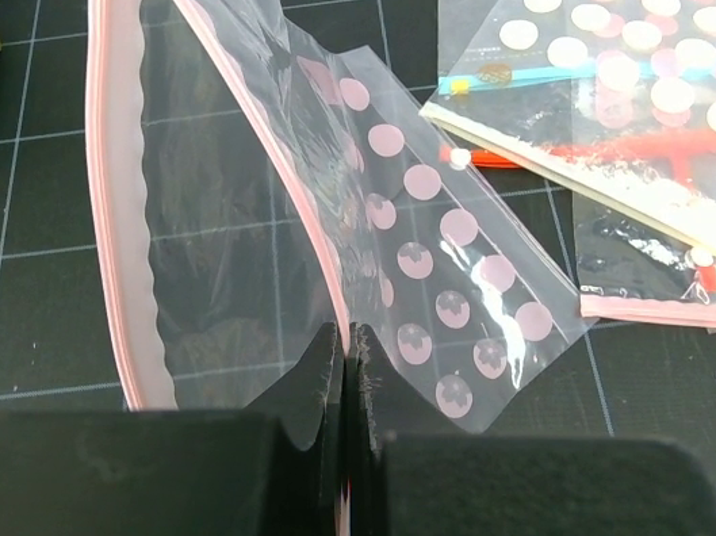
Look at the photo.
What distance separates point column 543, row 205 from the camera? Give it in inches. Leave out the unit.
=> 15.5
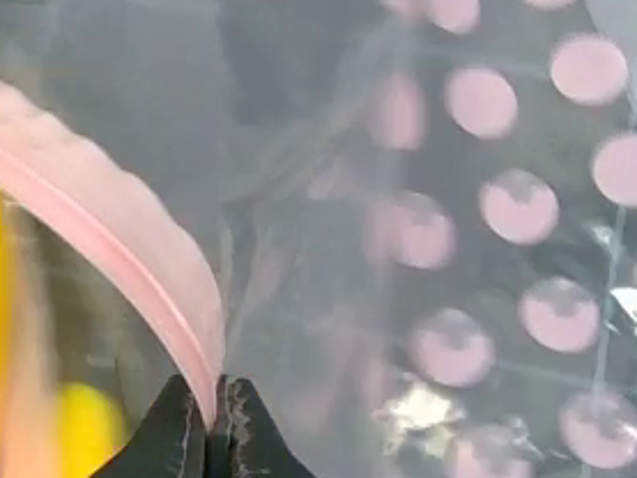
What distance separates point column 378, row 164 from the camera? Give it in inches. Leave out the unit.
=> 12.1
